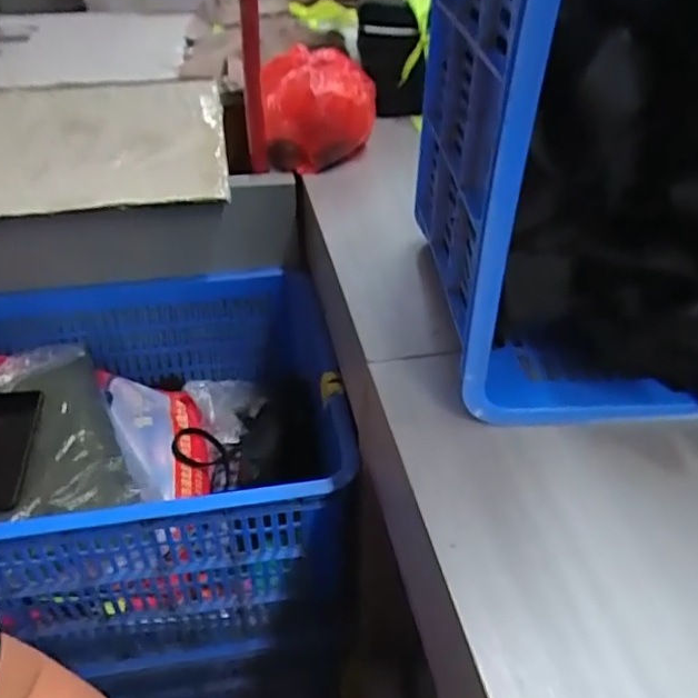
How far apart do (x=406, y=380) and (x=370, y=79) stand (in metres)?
0.580

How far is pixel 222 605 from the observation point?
0.769 m

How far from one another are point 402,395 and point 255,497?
0.198 m

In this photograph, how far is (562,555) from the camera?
46.6 centimetres

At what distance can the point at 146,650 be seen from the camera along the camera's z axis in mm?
784

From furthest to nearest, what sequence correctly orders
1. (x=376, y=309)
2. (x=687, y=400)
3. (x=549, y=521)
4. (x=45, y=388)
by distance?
(x=45, y=388), (x=376, y=309), (x=687, y=400), (x=549, y=521)

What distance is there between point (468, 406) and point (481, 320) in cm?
7.5

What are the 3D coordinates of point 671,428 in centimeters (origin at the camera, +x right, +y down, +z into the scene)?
(26.1, 6.4, 52.6)

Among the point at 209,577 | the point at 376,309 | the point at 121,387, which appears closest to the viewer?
the point at 376,309

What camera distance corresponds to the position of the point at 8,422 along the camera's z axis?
1.070 metres

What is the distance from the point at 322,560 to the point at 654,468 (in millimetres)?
412

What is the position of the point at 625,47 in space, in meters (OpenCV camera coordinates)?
(0.155, -0.170, 0.364)

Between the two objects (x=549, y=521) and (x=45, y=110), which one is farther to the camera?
(x=45, y=110)

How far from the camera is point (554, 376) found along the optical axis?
22.28 inches

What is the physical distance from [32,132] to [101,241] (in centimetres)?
20.1

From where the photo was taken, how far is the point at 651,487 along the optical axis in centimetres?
50.0

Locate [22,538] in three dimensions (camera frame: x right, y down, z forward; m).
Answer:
(-0.310, 0.180, 0.607)

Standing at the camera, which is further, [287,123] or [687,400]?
[287,123]

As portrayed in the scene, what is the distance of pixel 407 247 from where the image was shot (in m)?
0.750

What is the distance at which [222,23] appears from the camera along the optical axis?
135.8 centimetres

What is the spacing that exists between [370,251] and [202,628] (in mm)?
507

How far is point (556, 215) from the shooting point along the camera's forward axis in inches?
18.98
